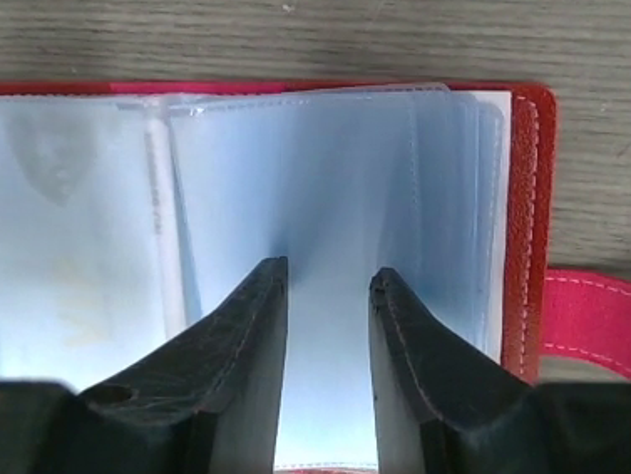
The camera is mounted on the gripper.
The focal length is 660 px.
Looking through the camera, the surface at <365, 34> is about 13.8 centimeters away.
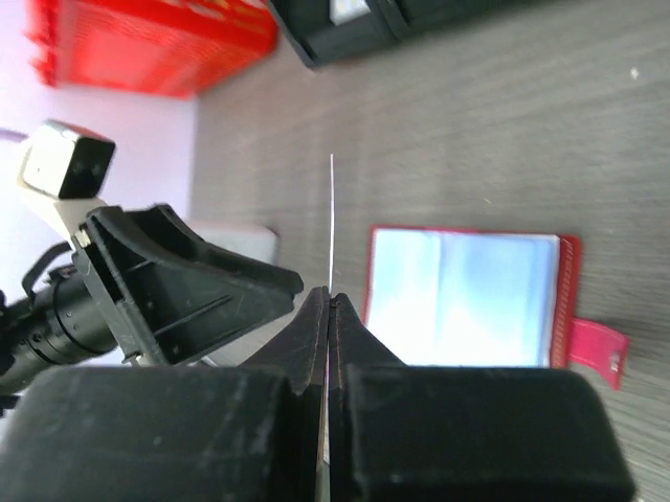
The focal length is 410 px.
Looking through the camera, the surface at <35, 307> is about 24.4 centimeters away.
